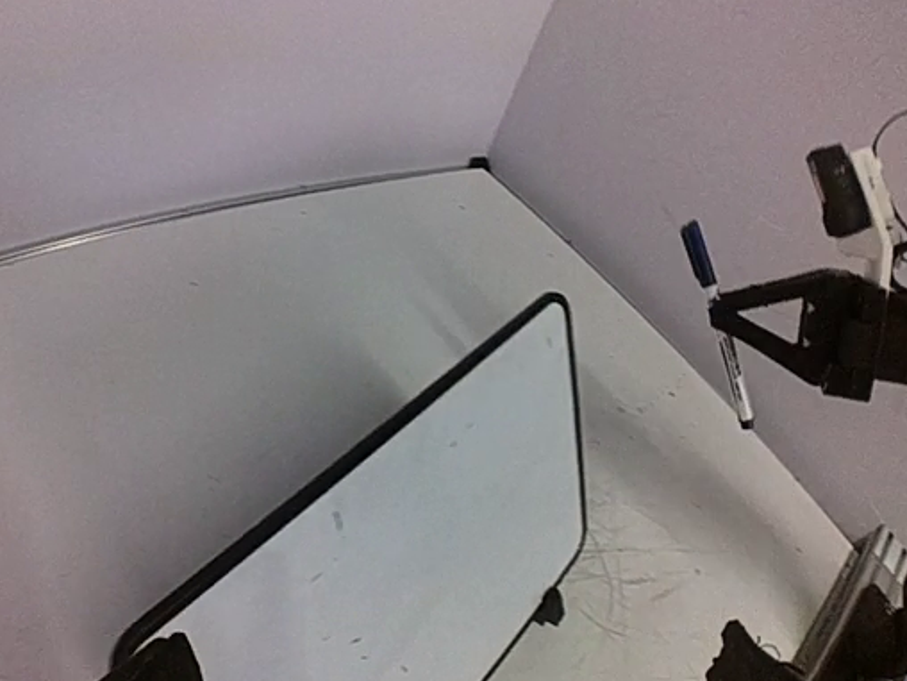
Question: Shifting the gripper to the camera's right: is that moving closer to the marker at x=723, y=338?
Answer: Yes.

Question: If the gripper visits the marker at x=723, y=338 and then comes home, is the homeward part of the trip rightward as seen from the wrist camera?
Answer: No.

